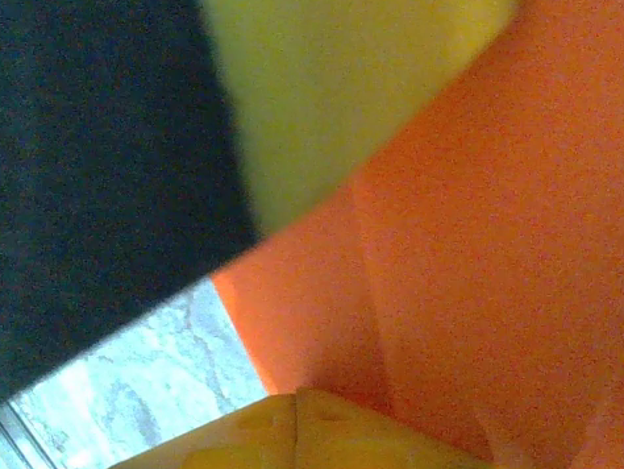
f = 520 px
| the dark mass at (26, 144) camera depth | 3.0 cm |
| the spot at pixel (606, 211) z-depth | 5.3 cm |
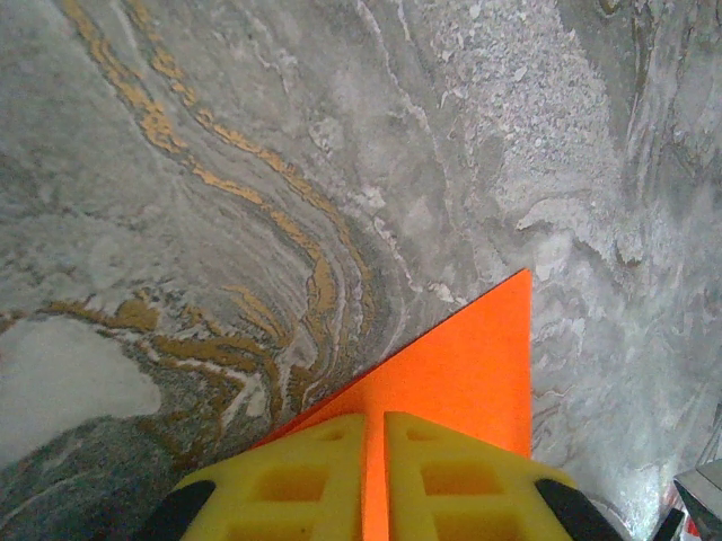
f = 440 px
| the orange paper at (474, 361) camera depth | 12.1 cm |
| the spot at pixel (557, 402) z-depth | 17.0 cm |
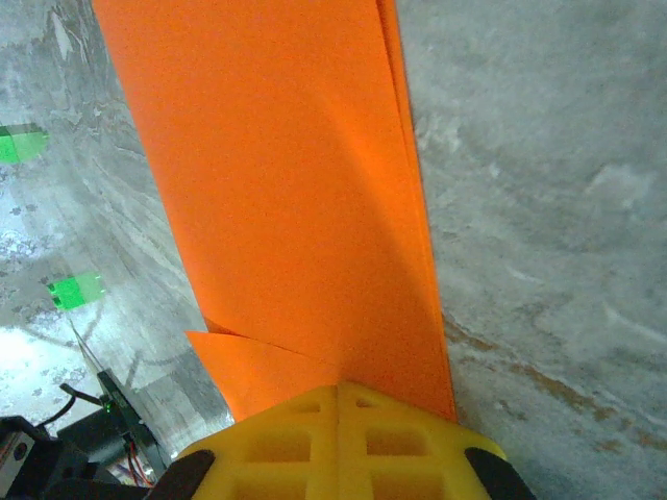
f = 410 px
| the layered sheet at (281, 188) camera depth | 8.7 cm |
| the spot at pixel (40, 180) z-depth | 38.1 cm |
